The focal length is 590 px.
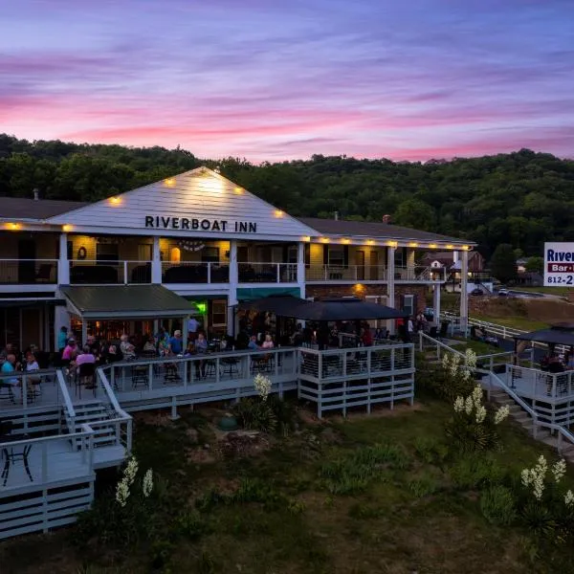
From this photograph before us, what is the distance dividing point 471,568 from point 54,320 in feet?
56.3

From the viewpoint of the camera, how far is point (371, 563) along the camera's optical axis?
36.9 ft

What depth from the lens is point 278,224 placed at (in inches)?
1030

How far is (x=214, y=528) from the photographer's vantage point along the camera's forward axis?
11570 mm

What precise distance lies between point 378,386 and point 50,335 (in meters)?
12.6

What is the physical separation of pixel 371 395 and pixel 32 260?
12869 mm

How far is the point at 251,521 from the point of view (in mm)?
12031

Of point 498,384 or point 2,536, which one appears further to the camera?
point 498,384

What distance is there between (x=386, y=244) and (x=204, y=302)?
34.6 feet

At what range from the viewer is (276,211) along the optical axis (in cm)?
2603

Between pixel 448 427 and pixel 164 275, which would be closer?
pixel 448 427

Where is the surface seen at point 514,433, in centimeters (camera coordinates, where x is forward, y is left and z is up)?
(1869, -719, -465)

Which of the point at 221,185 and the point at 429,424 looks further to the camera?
the point at 221,185

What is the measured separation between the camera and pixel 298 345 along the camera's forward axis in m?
19.2

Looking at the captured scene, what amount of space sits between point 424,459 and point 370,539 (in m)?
4.30

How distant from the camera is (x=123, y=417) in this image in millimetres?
12469

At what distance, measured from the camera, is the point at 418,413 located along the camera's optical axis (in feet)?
62.4

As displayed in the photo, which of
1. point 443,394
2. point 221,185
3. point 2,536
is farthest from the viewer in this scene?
point 221,185

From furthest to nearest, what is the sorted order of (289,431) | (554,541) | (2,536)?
(289,431) > (554,541) > (2,536)

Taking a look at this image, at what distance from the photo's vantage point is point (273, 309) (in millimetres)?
21359

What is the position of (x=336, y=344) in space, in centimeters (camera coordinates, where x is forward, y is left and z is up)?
(2088, -174, -205)

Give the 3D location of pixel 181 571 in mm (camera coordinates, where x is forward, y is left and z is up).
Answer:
(10305, 1845, -4969)

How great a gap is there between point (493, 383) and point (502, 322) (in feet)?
107
